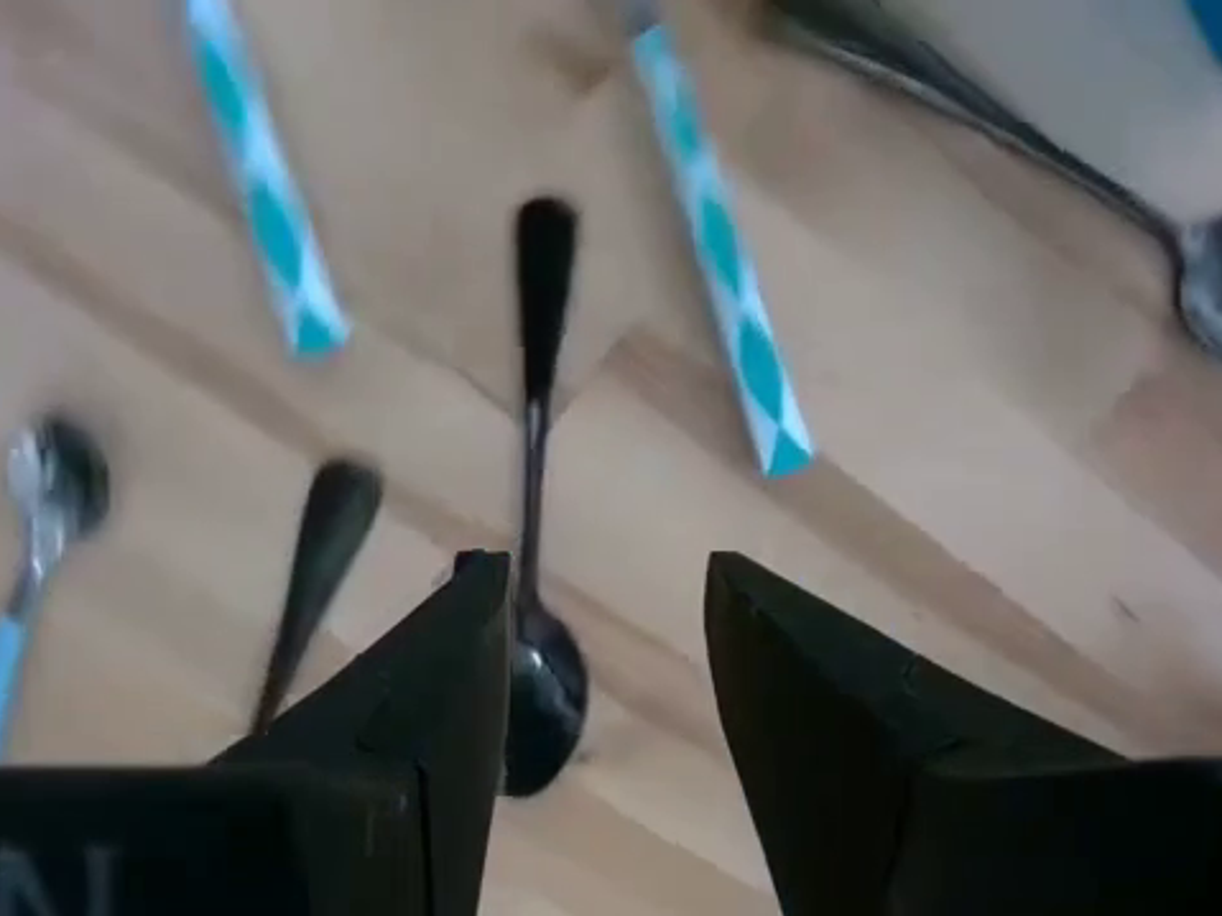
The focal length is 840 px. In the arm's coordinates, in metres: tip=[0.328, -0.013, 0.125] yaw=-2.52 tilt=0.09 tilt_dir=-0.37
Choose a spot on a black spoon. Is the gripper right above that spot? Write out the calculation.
Black spoon: at (534, 460)
Where the gripper would land: (610, 392)
Error right in the image ≈ -0.021 m
Error up in the image ≈ -0.019 m
Image right, in the arm's axes = (cos(yaw), sin(yaw)) = (cos(-2.52), sin(-2.52)) = (-0.813, -0.582)
Image up, in the arm's axes = (-sin(yaw), cos(yaw)) = (0.582, -0.813)
Move = error right · image right + error up · image up = -0.021 · (-0.813, -0.582) + (-0.019) · (0.582, -0.813) = (0.006, 0.028) m
Goal = tip + move = (0.328, -0.013) + (0.006, 0.028) = (0.334, 0.015) m
Length of the move = √(0.006² + 0.028²) = 0.029 m
Lined up (within 0.02 m)? 0.029 ≥ 0.02, so no
